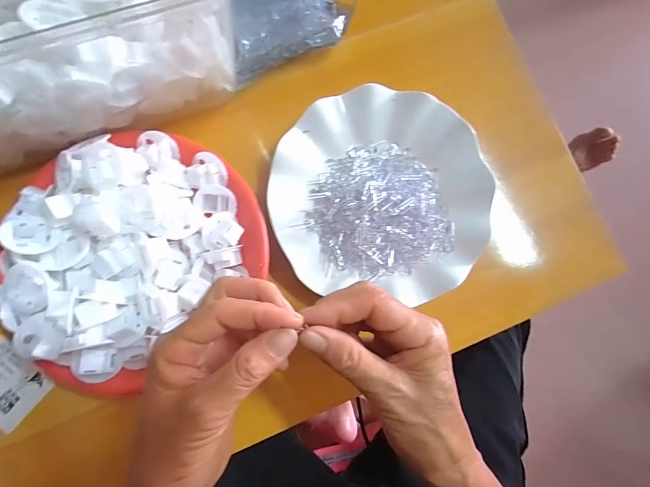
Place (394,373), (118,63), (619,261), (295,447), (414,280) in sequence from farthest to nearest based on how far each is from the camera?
(295,447) > (619,261) > (414,280) > (118,63) > (394,373)

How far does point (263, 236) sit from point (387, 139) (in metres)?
0.141

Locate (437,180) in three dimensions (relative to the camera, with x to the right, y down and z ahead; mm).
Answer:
(99, -56, 316)

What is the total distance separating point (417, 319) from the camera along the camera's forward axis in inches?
8.26

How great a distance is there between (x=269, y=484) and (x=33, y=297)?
0.312 metres

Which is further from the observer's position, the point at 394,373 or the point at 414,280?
the point at 414,280

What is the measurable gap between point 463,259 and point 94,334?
0.916 feet

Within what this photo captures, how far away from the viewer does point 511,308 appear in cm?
42.8

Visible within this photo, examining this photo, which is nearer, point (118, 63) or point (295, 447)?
point (118, 63)

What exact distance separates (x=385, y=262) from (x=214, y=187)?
0.149 m

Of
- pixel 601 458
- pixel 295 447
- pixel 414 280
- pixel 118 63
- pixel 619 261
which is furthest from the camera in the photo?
pixel 601 458

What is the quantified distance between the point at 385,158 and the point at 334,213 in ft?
0.234

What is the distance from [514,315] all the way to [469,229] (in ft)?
0.606

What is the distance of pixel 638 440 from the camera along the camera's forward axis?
3.002 ft

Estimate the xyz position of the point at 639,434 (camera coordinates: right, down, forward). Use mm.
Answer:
(793, 482, 907)

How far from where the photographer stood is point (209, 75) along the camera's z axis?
0.283m

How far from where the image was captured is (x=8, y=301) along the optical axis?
0.238 meters

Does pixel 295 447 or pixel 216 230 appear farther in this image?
pixel 295 447

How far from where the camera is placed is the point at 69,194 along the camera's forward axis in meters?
0.250

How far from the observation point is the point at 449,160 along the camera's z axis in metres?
0.313

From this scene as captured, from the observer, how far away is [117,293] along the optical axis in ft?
0.833

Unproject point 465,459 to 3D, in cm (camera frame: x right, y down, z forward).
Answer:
(8.0, 12.4, 20.6)

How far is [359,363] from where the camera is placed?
198mm
